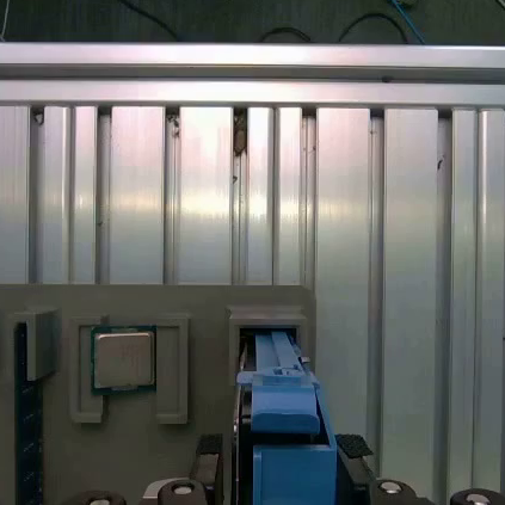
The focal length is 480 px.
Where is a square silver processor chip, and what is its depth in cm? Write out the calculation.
Position in the image: (124, 362)
Edge pixels: (94, 359), (153, 359)
Apparent size = 153 − 94 = 59 px
Physical size ≈ 3.1 cm
Distance from the camera = focal length × physical size / apparent size = 480 × 3.1 / 59 = 25.2 cm
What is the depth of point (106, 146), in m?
0.28
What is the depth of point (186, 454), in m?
0.27
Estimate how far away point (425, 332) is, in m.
0.28
